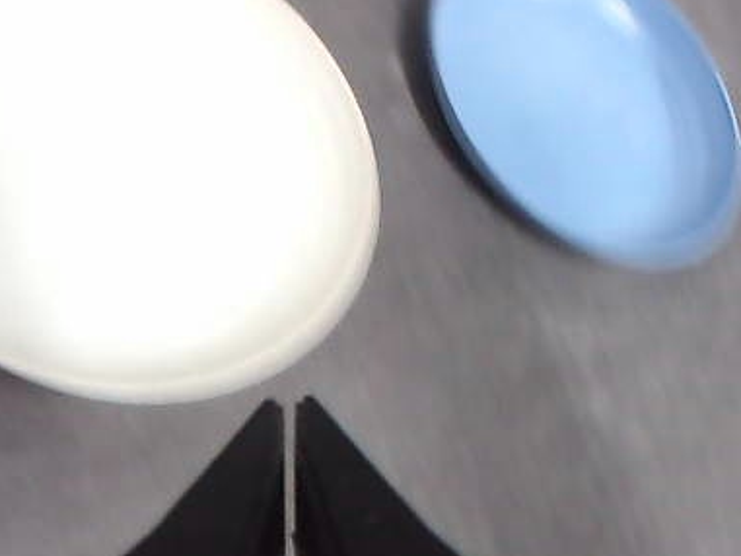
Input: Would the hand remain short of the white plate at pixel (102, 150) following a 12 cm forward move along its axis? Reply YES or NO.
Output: YES
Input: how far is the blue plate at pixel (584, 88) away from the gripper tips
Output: 41.0 cm
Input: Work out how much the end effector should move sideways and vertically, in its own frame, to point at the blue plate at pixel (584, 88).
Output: right by 16.0 cm, down by 3.5 cm
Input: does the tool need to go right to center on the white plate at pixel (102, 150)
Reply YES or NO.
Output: NO
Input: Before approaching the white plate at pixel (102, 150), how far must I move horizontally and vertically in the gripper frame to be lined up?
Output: left by 7.6 cm, down by 2.9 cm
